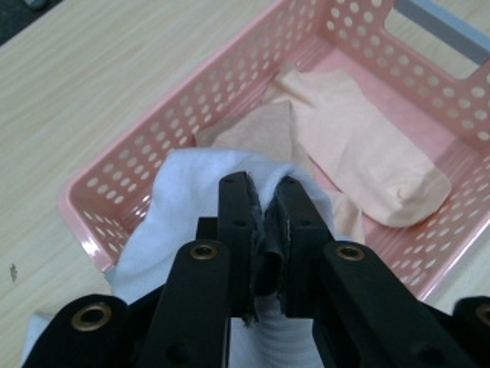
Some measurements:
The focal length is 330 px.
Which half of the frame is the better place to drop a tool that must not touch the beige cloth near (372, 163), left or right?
Left.
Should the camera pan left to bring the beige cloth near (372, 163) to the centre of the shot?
No.
